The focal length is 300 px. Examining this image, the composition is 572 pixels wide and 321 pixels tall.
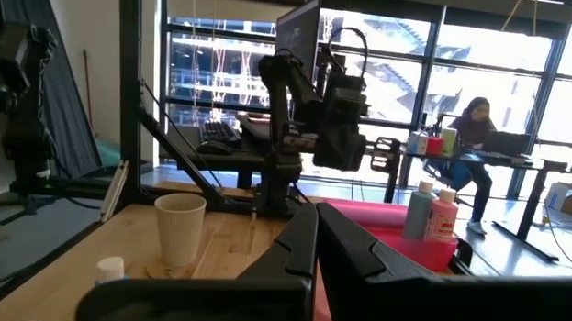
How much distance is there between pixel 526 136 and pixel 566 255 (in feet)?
3.516

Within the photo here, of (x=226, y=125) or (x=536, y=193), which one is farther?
(x=536, y=193)

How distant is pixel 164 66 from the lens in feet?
11.275

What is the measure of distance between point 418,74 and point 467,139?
4.030ft

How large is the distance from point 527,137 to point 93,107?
4.225 m

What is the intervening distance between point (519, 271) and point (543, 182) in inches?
33.45

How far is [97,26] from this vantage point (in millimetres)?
3091

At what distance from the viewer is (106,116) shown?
3.280 metres

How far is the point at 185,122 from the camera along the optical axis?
357.5cm

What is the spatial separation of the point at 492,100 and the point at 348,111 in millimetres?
3929

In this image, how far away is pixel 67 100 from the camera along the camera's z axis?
2.708 m

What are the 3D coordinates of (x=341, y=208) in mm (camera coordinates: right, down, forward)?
(135, 117, 726)

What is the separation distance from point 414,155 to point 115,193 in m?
2.033

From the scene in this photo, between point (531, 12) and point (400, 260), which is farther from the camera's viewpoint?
point (531, 12)

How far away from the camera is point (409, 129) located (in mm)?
3600

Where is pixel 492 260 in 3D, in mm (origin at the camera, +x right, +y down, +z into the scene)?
(1629, 786, 2300)

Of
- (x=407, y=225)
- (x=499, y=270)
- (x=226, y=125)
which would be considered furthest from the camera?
(x=499, y=270)

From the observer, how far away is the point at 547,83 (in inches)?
133.89

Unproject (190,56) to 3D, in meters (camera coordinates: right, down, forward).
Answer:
(-1.090, -1.192, 3.442)

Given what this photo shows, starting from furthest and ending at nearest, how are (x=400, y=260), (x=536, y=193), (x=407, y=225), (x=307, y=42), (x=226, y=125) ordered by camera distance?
1. (x=536, y=193)
2. (x=226, y=125)
3. (x=307, y=42)
4. (x=407, y=225)
5. (x=400, y=260)

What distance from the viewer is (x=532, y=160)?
2.359 meters

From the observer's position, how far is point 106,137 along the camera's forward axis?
10.929ft
